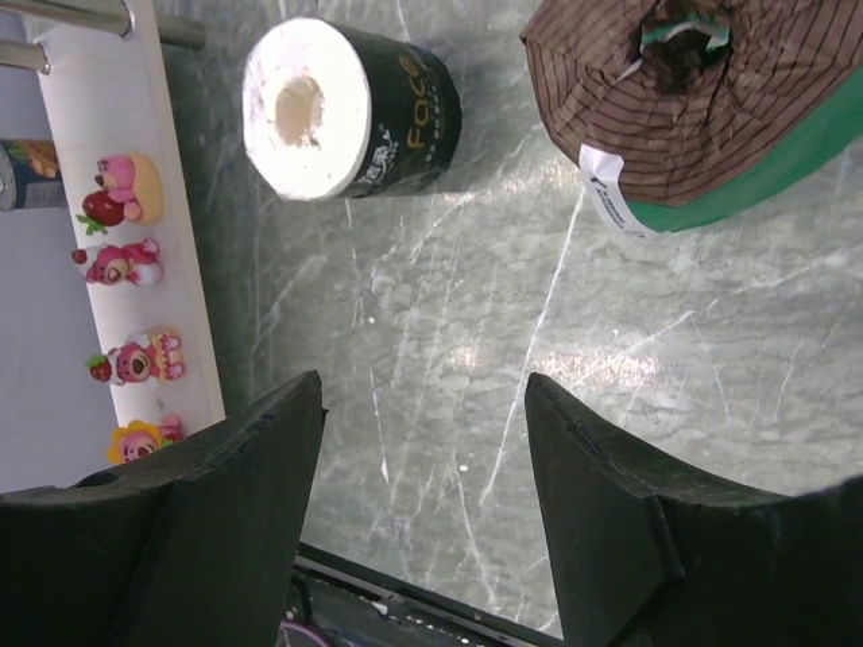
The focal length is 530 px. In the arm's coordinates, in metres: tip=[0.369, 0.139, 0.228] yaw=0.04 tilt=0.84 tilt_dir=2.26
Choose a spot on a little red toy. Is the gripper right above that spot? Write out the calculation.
Little red toy: at (105, 263)
Where the gripper would land: (636, 281)
Error right in the picture ≈ -0.410 m
Error up in the picture ≈ -0.005 m, after correcting for the viewing angle (in raw pixels, the point is above the landing spot)
Picture right, in the arm's axes = (cos(yaw), sin(yaw)) = (cos(0.04), sin(0.04)) = (0.999, 0.040)
Picture up, in the arm's axes = (-sin(yaw), cos(yaw)) = (-0.040, 0.999)
Move = error right × picture right + error up × picture up = -0.410 × (0.999, 0.040) + (-0.005) × (-0.040, 0.999) = (-0.409, -0.021) m
Goal = tip + move = (0.369, 0.139) + (-0.409, -0.021) = (-0.040, 0.118) m
Distance to move = √((-0.409)² + (-0.021)²) = 0.410 m
Lined up (within 0.02 m)? 0.410 ≥ 0.02, so no
